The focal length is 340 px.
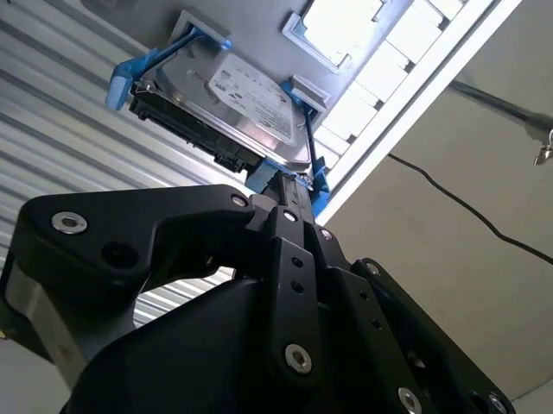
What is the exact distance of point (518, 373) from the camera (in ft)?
6.569

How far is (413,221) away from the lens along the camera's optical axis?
54.15 inches

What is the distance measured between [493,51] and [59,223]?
1.297 meters

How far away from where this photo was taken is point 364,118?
0.319 metres

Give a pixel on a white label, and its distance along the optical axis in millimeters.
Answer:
[251,97], 211 millimeters

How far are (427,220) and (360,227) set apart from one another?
0.269m

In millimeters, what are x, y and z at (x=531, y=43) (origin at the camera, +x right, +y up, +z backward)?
(780, 492, -1029)

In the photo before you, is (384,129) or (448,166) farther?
(448,166)

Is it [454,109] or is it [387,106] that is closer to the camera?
[387,106]

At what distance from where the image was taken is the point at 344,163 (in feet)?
1.127

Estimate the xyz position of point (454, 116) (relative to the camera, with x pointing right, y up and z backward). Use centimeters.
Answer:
(60.4, 30.0, -114.1)

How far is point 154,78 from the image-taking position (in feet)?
0.526

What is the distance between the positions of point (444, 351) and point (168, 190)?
0.087 meters

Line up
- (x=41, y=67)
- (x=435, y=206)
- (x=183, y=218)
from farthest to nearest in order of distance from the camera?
(x=435, y=206)
(x=41, y=67)
(x=183, y=218)

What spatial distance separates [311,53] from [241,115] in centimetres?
12.5

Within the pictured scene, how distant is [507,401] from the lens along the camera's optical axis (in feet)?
0.261

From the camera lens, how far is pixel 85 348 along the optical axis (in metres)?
0.062

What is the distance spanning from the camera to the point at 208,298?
8.0 centimetres
